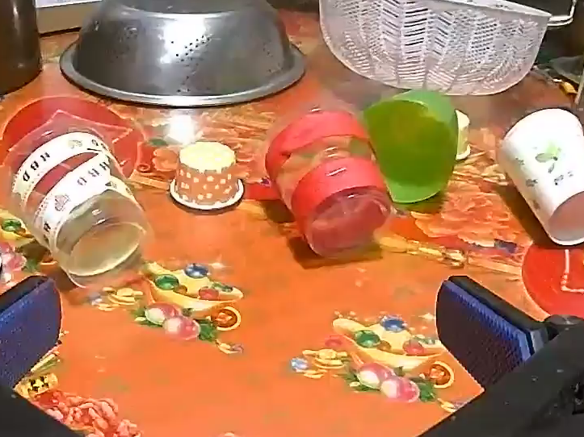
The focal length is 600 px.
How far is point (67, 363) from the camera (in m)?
0.271
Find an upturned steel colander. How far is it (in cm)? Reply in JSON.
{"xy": [182, 45], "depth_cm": 54.1}
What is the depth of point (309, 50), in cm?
67.1
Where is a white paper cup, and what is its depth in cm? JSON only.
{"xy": [559, 174], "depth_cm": 35.2}
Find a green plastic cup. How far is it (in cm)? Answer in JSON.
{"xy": [413, 142], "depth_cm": 39.1}
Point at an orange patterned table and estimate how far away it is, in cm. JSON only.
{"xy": [248, 339], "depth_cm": 29.5}
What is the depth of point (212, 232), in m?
0.371
